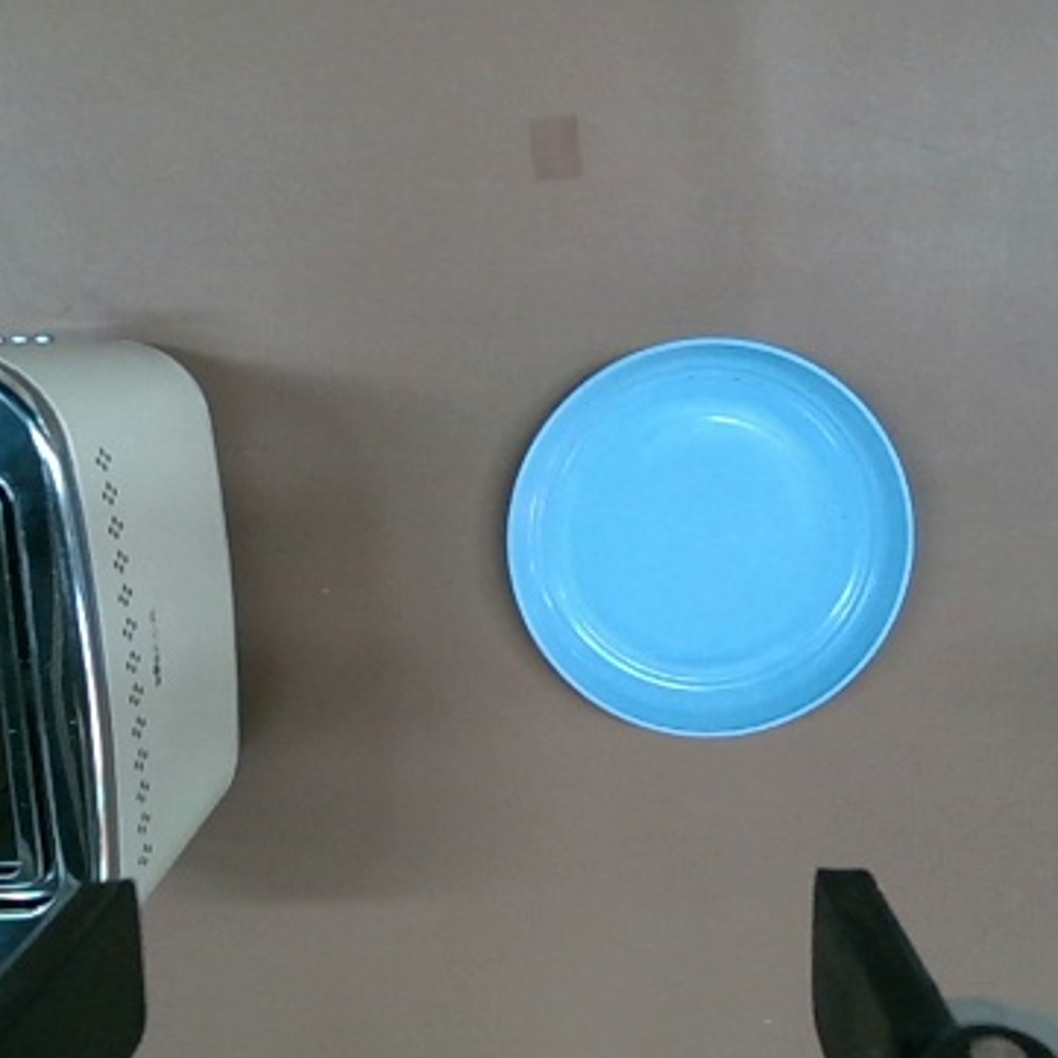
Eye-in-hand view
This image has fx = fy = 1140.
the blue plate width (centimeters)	20
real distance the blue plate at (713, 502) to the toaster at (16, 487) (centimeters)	32
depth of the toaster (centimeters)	39
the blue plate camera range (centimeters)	57
